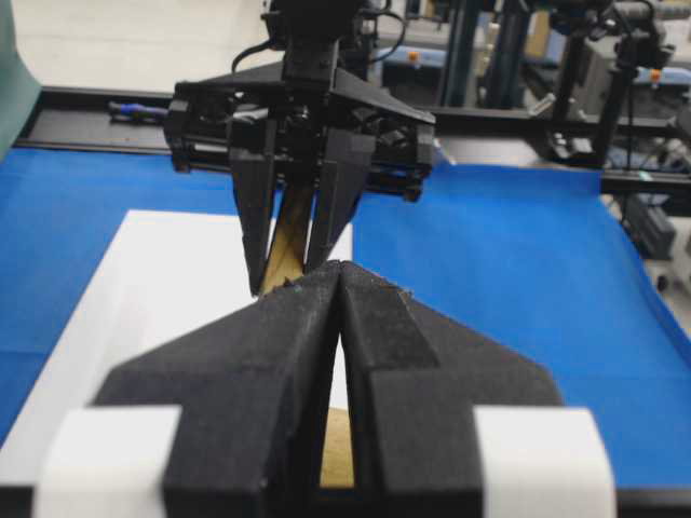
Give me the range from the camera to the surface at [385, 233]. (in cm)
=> Approximately 69.8 centimeters.
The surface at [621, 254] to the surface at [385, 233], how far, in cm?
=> 22.8 centimeters or so.
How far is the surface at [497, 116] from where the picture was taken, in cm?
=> Around 91.7 centimeters.
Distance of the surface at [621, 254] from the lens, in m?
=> Looks like 0.682 meters.
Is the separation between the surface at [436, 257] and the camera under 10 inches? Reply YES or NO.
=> NO
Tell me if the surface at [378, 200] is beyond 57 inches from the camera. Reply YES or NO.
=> NO
